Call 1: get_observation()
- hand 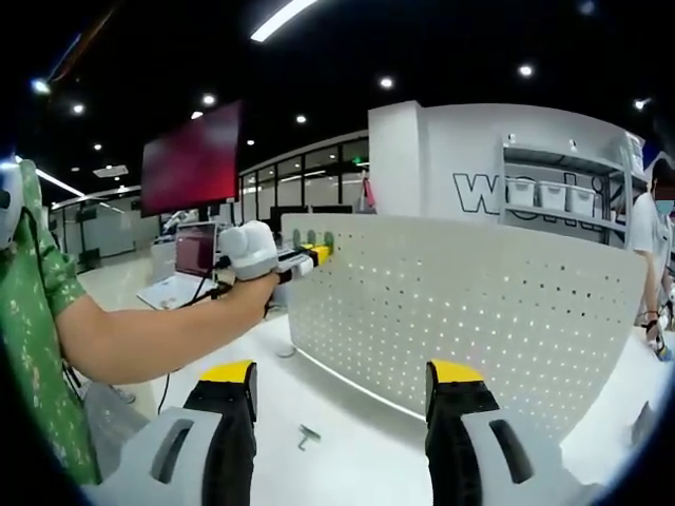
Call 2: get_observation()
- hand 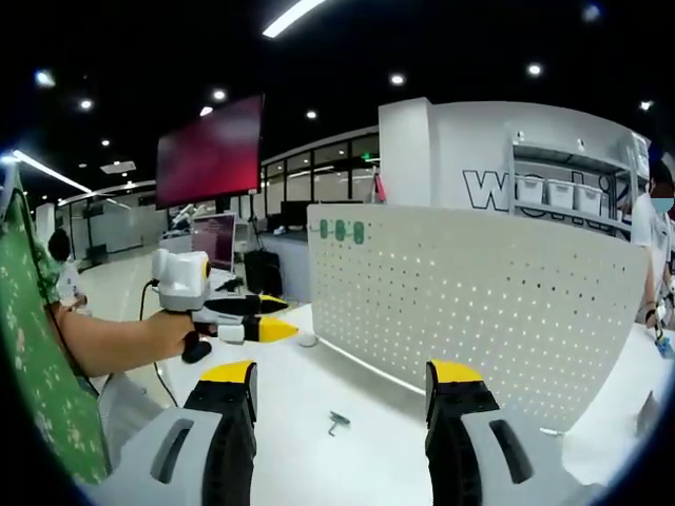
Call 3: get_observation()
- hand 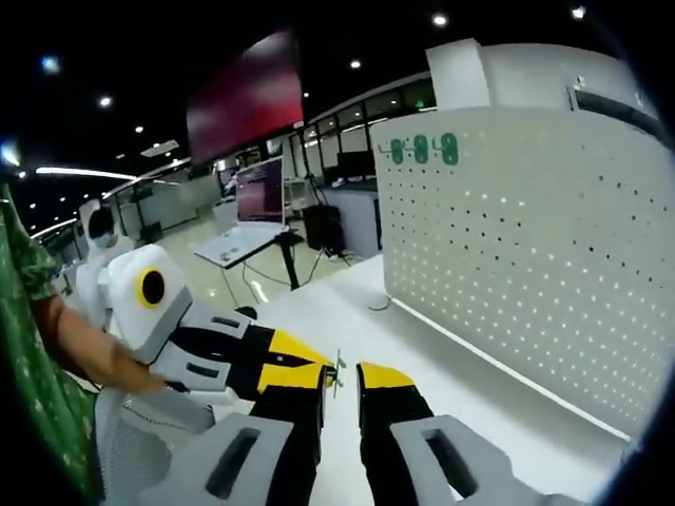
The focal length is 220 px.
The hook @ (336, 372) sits 13.5 cm from the camera.
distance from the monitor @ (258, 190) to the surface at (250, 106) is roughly 32.1 cm
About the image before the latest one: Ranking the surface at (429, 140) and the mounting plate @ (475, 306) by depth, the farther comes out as the surface at (429, 140).
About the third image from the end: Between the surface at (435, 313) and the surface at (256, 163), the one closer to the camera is the surface at (435, 313).
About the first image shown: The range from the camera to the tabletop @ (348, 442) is 29.5 cm.
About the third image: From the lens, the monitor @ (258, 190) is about 75.2 cm away.
